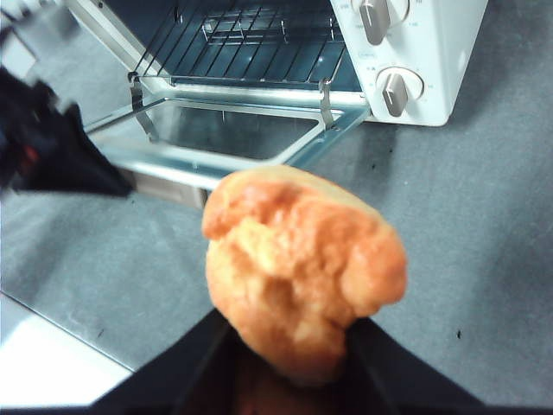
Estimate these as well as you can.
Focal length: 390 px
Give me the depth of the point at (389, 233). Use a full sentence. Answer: In this image, the depth of the point at (389, 233) is roughly 93 millimetres.
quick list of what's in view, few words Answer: toaster oven with open door, wire rack, knobs, bread-like item, black gripper, another dark gripper or arm, grey surface
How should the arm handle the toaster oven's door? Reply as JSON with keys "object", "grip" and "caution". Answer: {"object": "toaster oven door", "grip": "hold the front handle and swing it slowly on its hinge", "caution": "don't press down hard on the open door, and treat the glass as possibly hot"}
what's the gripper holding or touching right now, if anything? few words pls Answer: an orange-brown bread-like item
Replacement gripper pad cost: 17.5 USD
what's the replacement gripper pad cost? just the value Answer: 17.5 USD
